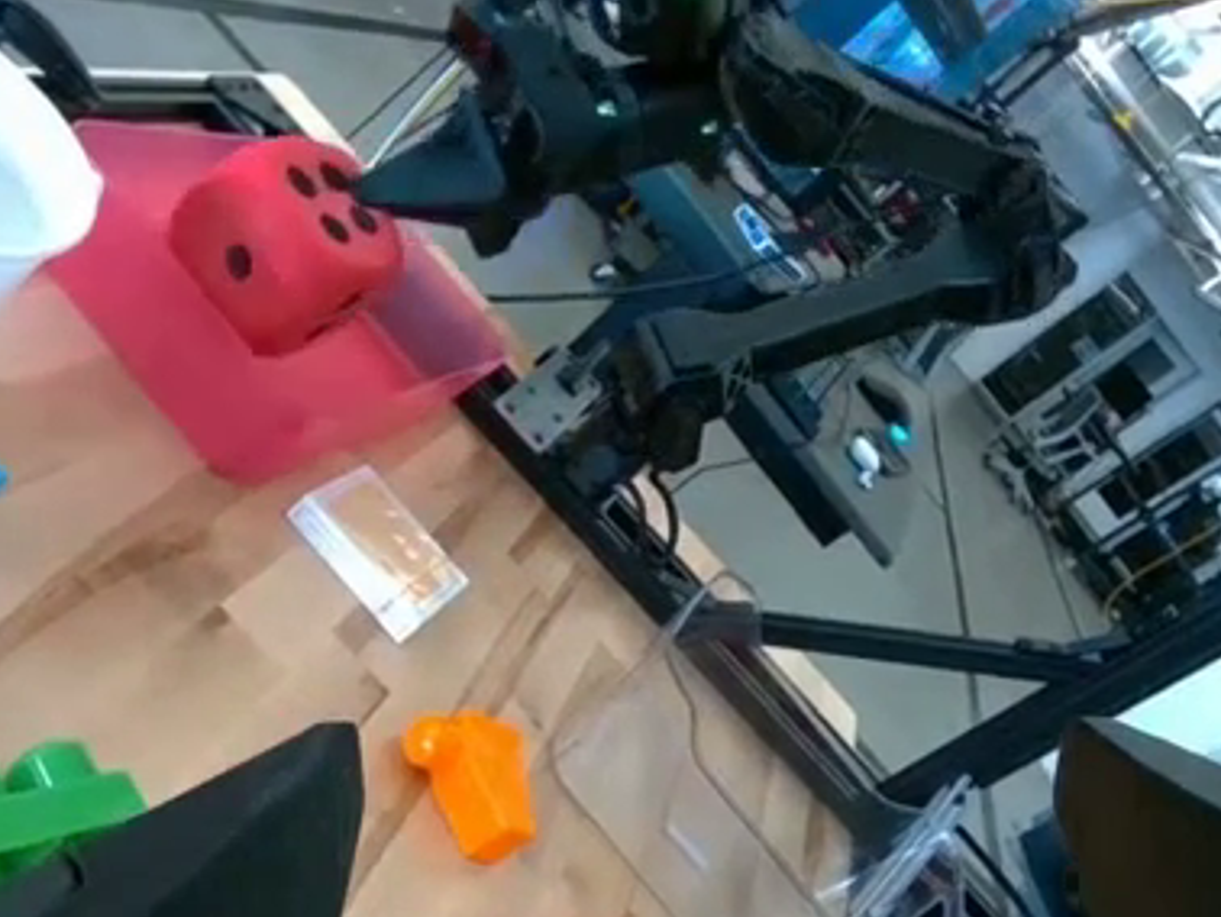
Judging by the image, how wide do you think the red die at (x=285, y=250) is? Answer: 8.7 centimeters.
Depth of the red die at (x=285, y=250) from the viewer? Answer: 48.3 centimeters.
